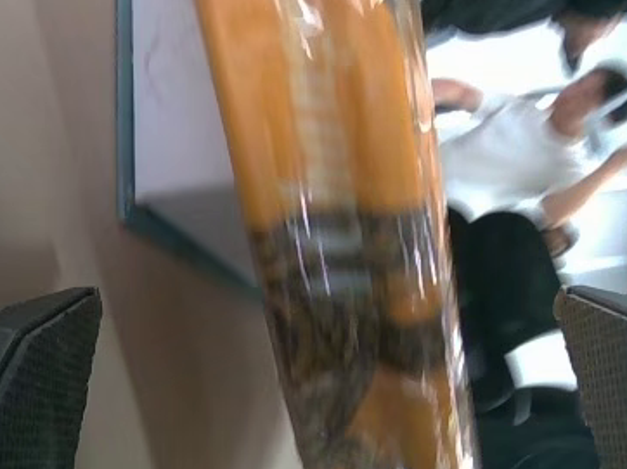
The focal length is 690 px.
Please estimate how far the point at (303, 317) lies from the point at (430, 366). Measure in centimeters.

about 2.0 cm

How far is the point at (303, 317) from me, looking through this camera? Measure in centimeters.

about 9.9 cm

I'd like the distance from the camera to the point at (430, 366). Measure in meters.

about 0.102 m

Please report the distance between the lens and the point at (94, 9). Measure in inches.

about 5.2 in

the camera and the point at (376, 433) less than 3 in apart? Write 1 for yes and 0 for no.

0

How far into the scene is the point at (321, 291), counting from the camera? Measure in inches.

about 3.9 in

